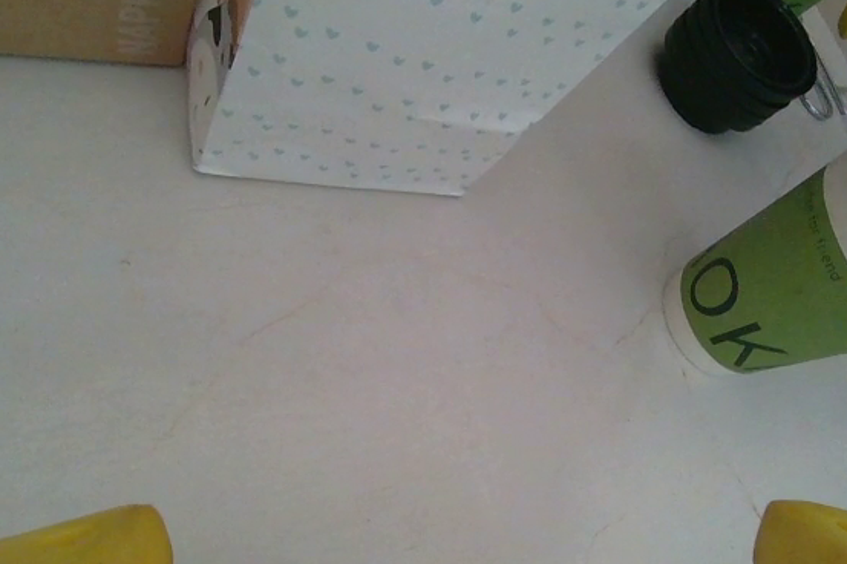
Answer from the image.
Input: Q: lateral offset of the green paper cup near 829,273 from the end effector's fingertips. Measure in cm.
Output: Probably 14.4 centimeters to the right.
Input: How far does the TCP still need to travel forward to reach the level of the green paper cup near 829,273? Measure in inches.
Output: Approx. 5.8 inches.
